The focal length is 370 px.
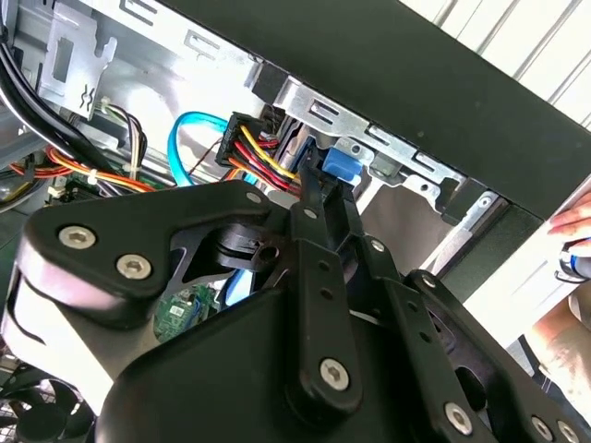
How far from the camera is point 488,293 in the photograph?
15.65 inches

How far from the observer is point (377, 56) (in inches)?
4.71

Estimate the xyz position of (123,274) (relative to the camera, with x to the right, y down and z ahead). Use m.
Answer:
(-0.032, 0.010, 0.068)

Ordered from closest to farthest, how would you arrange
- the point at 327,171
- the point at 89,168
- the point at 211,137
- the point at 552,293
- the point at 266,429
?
the point at 266,429 < the point at 327,171 < the point at 89,168 < the point at 211,137 < the point at 552,293

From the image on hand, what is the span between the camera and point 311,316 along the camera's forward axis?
0.247ft

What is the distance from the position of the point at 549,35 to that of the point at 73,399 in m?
0.519

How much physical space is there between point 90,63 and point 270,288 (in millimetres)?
214

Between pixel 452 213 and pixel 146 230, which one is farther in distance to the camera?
pixel 452 213

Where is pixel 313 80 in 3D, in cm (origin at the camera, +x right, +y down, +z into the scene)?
(0.6, -4.7, 12.4)

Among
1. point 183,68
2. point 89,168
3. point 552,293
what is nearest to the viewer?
point 89,168

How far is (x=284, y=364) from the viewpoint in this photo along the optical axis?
0.071m

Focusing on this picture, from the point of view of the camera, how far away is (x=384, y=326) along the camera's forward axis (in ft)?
0.306

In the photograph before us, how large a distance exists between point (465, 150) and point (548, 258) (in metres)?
0.317

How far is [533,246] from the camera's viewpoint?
369mm

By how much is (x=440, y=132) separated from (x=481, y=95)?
0.018 meters

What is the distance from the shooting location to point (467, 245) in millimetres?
160

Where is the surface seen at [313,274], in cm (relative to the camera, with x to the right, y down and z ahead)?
(0.4, 1.3, 8.8)

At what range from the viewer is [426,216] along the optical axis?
20.8cm

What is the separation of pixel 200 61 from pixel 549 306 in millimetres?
449

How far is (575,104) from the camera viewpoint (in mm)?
301

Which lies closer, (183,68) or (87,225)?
(87,225)

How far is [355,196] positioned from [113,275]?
121mm
